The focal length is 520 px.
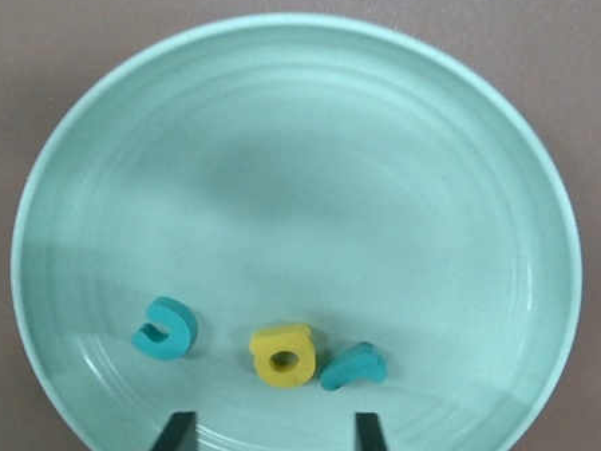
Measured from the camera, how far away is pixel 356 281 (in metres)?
0.201

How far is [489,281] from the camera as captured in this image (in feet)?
0.640

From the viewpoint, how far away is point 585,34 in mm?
176

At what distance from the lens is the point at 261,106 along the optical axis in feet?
0.586

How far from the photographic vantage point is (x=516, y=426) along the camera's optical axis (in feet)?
0.630

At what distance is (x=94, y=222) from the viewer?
189 mm

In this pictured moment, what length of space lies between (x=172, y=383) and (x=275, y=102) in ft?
0.401

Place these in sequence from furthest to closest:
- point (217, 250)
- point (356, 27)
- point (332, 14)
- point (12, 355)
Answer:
1. point (12, 355)
2. point (217, 250)
3. point (332, 14)
4. point (356, 27)

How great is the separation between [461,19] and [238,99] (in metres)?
0.080

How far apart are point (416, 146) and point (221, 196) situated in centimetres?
7.2

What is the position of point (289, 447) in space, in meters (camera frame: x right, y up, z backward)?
(-0.005, -0.097, -0.223)

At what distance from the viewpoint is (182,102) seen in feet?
0.571

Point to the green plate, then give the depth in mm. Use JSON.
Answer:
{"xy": [303, 157], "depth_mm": 186}

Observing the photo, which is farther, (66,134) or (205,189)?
(205,189)

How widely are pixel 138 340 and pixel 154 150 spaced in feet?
0.251

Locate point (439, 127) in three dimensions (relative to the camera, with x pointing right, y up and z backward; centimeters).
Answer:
(4.7, 3.3, -17.7)

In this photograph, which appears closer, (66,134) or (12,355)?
(66,134)

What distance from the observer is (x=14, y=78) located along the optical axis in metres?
0.187
